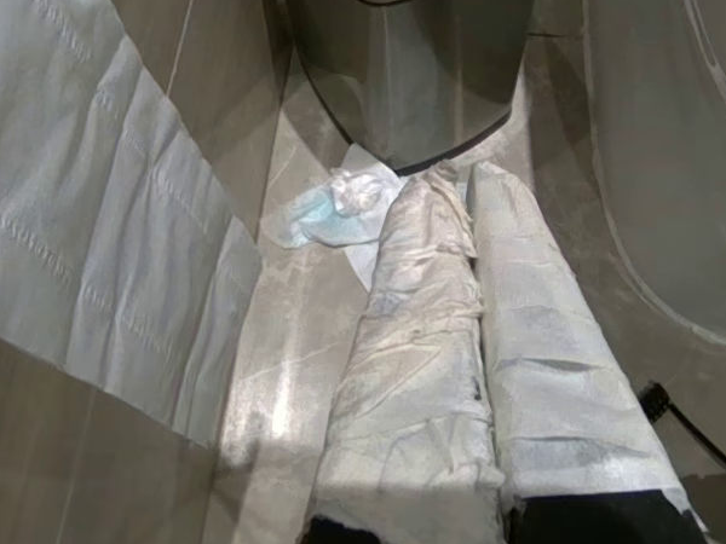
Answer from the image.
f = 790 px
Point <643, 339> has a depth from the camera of 29.1 in.
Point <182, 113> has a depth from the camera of 23.3 in.
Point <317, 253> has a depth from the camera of 32.6 in.
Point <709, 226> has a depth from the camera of 21.0 in.
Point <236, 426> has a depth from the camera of 29.7 in.
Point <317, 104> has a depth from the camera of 34.6 in.
